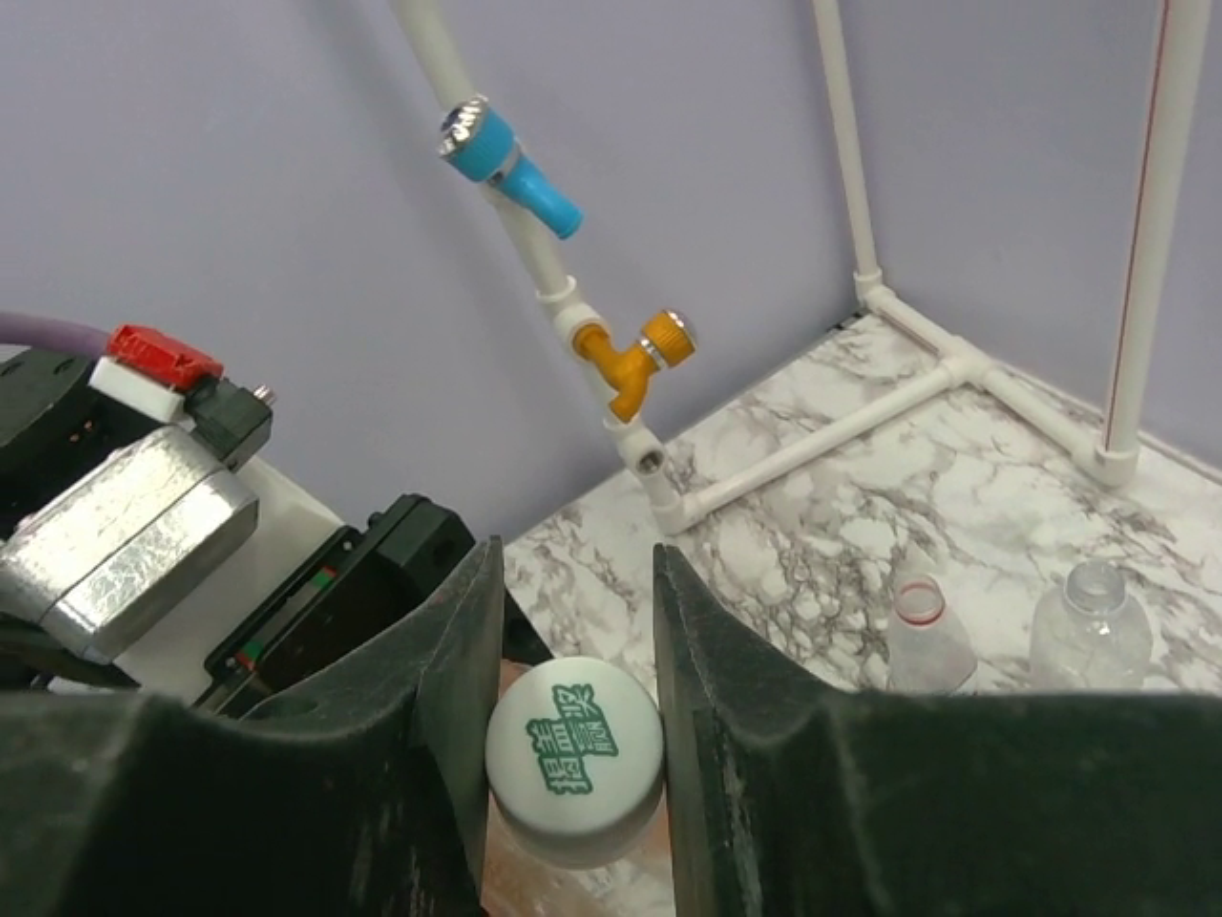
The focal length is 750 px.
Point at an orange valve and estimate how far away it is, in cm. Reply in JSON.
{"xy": [663, 344], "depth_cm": 52.9}
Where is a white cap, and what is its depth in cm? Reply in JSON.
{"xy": [575, 730], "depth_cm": 11.2}
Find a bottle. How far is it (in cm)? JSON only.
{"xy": [1093, 639], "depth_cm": 42.8}
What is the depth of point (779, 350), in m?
0.968
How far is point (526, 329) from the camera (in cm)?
78.7
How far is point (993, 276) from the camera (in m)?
0.753
